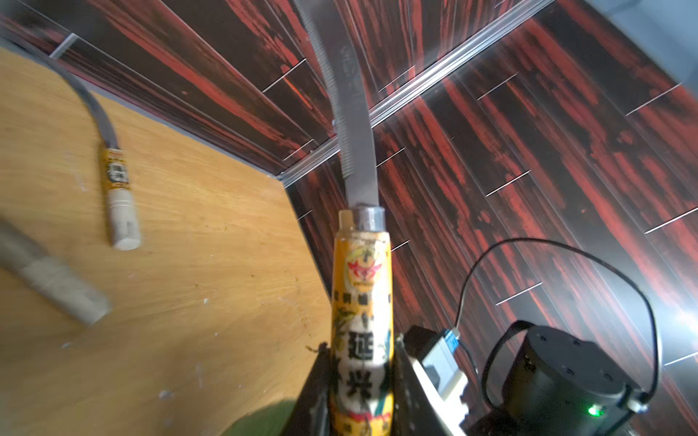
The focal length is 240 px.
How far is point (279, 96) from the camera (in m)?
0.533
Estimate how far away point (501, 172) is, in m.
0.616
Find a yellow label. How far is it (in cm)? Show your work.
Position in the image: (362, 350)
Edge pixels: (331, 333), (393, 334)
Span in pixels = sqrt((393 - 331)^2 + (334 - 333)^2) = 62 px
Real span: about 1.8 cm
Depth = focal length * real span / span in pixels = 240 * 1.8 / 62 = 7.0 cm
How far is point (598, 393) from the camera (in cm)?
15.0
